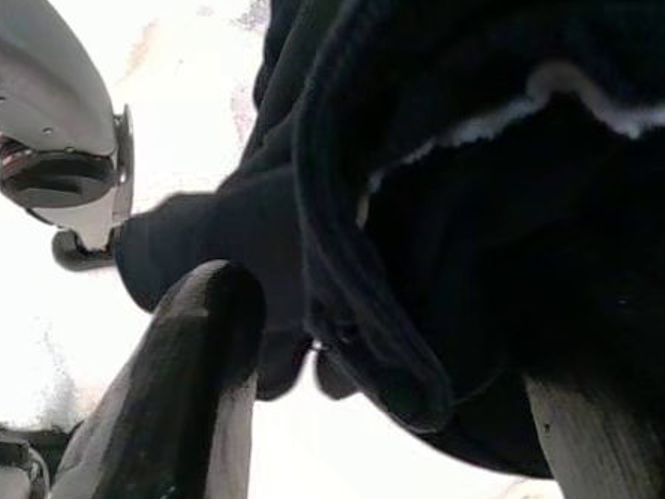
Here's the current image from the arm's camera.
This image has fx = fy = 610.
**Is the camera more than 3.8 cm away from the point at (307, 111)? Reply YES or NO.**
YES

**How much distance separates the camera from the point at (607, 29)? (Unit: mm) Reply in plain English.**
The point at (607, 29) has a depth from the camera of 62 mm.

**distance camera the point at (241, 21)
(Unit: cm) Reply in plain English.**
From the viewpoint of this photo, the point at (241, 21) is 81.6 cm away.

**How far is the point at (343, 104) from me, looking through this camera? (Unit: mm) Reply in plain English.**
From the viewpoint of this photo, the point at (343, 104) is 66 mm away.

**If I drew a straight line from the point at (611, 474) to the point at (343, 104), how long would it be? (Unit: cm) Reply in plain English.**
The estimated distance from the point at (343, 104) to the point at (611, 474) is 5.0 cm.

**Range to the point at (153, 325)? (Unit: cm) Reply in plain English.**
The point at (153, 325) sits 7.5 cm from the camera.

